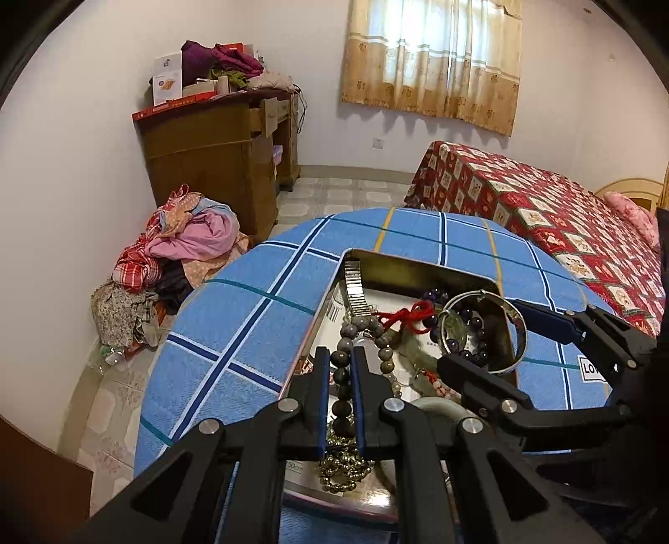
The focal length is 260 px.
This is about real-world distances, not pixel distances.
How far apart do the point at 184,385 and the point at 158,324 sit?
928mm

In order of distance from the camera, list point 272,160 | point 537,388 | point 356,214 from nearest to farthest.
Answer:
point 537,388 < point 356,214 < point 272,160

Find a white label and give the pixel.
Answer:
(592, 368)

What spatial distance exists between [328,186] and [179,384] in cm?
201.6

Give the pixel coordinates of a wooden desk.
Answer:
[218, 168]

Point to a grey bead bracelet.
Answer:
(343,364)

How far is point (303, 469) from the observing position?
0.129 m

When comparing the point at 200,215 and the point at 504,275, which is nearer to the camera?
the point at 504,275

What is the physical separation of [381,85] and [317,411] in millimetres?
2130

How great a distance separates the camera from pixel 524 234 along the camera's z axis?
0.492 m

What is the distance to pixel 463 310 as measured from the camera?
0.739 ft

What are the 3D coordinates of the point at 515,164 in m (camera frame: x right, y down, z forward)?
(0.919, -0.642, 0.979)

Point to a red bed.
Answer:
(565,218)

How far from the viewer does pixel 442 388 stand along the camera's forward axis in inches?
6.37

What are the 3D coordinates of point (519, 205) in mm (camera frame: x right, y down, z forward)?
(470, -214, 520)

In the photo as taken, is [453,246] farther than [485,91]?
No

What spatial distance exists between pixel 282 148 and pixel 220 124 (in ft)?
2.319

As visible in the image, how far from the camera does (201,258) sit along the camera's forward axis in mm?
911

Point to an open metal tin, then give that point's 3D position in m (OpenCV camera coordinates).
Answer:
(417, 266), at (0.072, -0.020, 0.224)

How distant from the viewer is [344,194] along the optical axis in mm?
1853

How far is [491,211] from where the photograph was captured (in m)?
0.645

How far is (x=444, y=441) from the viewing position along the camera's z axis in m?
0.062

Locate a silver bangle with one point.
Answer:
(520, 329)
